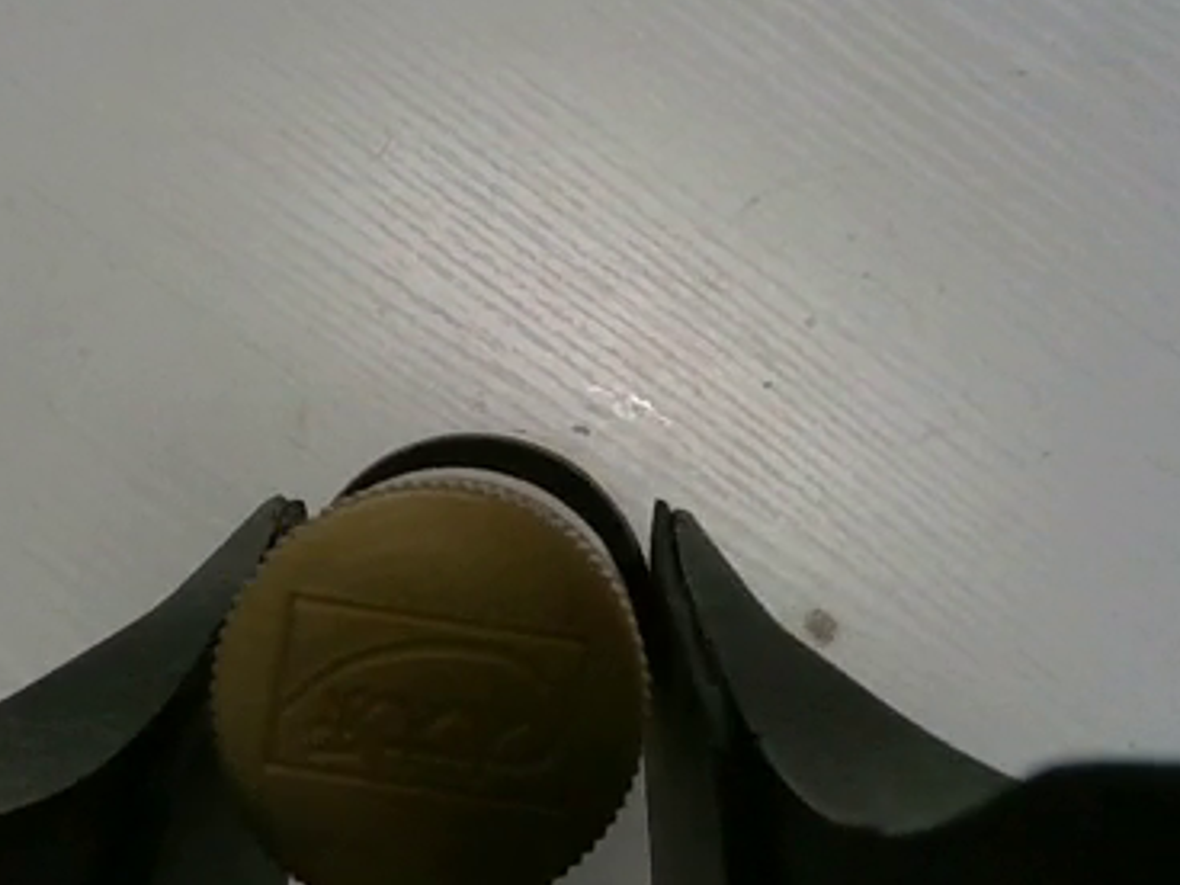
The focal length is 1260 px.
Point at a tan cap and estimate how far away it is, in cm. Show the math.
Position in the image: (428, 684)
Edges: (213, 702), (646, 702)
Apparent span = 646 - 213 = 433 px
Real span ≈ 2.9 cm
Depth = focal length * real span / apparent span = 1260 * 2.9 / 433 = 8.4 cm
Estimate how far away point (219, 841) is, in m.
0.09
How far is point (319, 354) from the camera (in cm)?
23.4
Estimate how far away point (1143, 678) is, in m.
0.22
